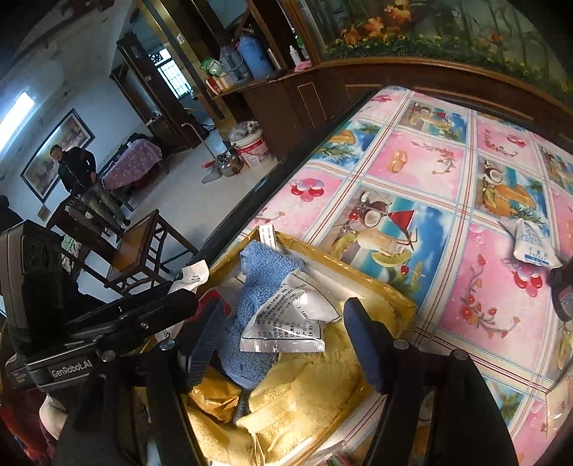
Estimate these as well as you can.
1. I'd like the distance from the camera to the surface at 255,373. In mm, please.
142
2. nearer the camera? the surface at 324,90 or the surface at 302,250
surface at 302,250
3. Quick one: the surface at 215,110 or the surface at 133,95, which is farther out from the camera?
surface at 133,95
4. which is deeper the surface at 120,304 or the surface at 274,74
surface at 274,74
